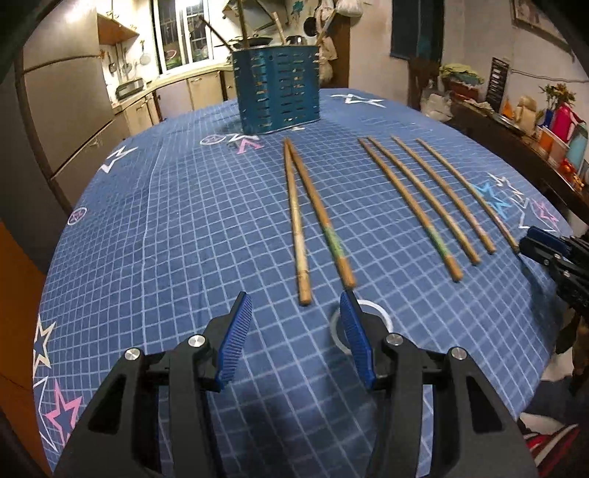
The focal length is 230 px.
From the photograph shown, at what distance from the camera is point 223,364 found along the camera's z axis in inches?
2.74

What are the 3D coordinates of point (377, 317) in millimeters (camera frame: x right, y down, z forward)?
(35, 33, 91)

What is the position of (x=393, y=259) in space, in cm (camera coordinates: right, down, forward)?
(6.9, 1.1, 15.2)

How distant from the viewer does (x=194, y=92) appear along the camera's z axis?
6.674 feet

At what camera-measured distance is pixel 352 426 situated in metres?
0.083

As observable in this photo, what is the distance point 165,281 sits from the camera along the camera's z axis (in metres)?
0.146

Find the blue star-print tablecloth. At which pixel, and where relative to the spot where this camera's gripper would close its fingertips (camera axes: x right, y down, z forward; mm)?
(184, 221), offset (-102, -55, 58)

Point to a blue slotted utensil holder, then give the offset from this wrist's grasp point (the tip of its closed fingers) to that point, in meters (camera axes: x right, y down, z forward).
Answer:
(278,92), offset (-0.026, -0.258, 0.148)

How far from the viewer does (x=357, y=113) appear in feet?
1.273

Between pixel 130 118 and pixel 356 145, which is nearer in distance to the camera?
pixel 356 145

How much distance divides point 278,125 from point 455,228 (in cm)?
28.4

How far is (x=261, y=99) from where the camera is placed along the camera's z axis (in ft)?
0.904

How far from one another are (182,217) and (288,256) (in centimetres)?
11.3

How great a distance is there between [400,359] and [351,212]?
0.456ft

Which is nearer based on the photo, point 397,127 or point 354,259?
point 354,259

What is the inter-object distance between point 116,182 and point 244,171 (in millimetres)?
231

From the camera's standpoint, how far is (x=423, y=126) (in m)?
0.357

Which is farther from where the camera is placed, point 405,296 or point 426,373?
point 405,296

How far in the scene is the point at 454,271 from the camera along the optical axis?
0.135 metres
